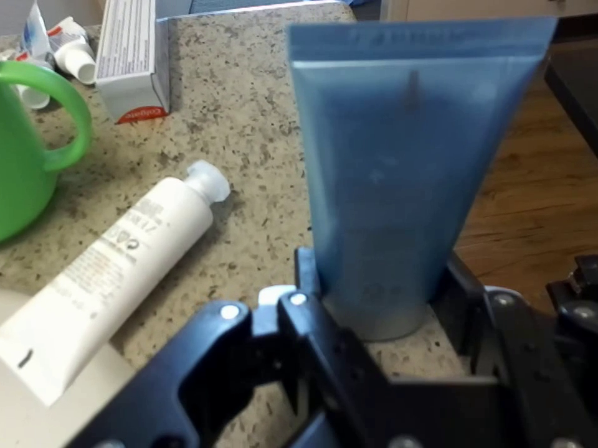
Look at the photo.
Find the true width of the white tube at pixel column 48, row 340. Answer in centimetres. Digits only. 3
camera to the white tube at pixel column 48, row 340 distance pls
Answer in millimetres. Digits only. 169
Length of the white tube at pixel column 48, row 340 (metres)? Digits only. 0.11
